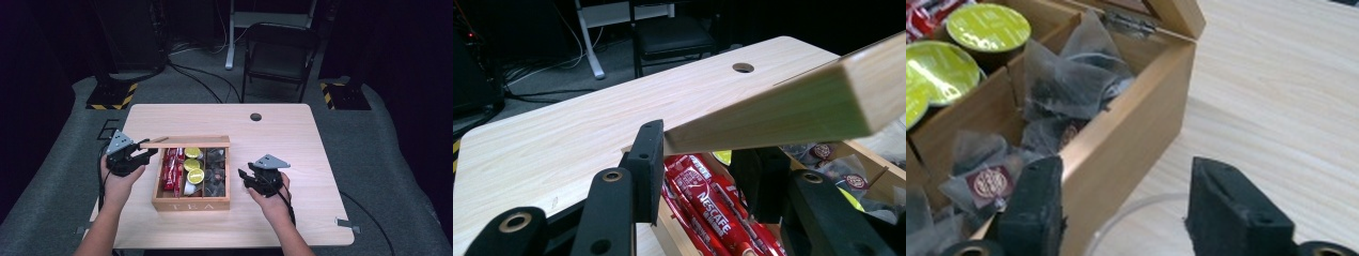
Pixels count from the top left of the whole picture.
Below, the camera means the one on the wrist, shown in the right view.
Operator: I want to know how far the spot at (987, 196) is from the camera. I need it in cm. Roughly is fine. Digits only.
Robot: 18
Operator: Of the spot at (1090, 78) and the spot at (923, 236), is the latter farther from the camera? Return a boolean.
Robot: False
Operator: Please tell me the depth of the spot at (1074, 251) as seen from the camera. I need it in cm. Roughly is fine. Digits only.
Robot: 21
Operator: Say the depth of the spot at (1148, 17). I need it in cm. Roughly is fine. Digits only.
Robot: 24
Operator: I need to know if the spot at (993, 16) is closer than 37 cm to the camera. Return a boolean.
Robot: True
Operator: Could you work out the distance between the spot at (1074, 251) and the spot at (993, 16), in cm? Roughly is fine. Digits only.
Robot: 16
Operator: Measure how far the spot at (1090, 78) and the spot at (1148, 17) are from each other. I need it in cm. Roughly is fine. Digits only.
Robot: 5
Operator: please estimate depth for the spot at (1126, 48)
I need it in cm. Roughly is fine. Digits only.
Robot: 26
